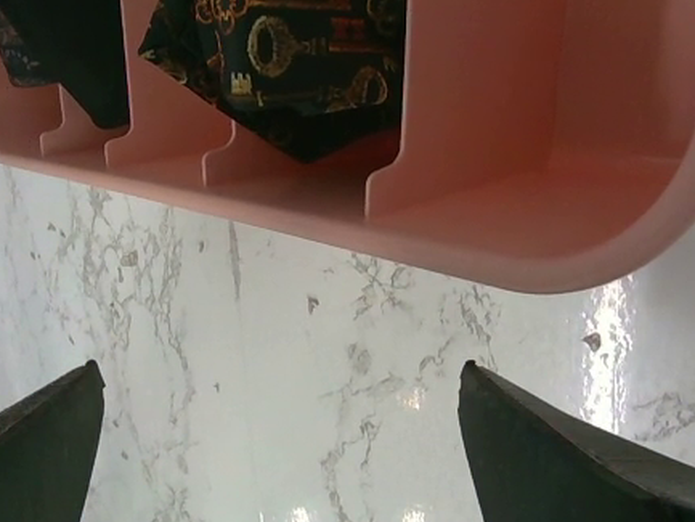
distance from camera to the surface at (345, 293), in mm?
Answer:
255 millimetres
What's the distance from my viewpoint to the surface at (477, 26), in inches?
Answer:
5.6 inches
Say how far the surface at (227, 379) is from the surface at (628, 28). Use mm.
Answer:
247 millimetres
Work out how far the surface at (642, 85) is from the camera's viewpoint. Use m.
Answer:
0.164 metres
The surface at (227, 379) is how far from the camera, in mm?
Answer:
332 millimetres
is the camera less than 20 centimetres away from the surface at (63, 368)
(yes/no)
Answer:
no
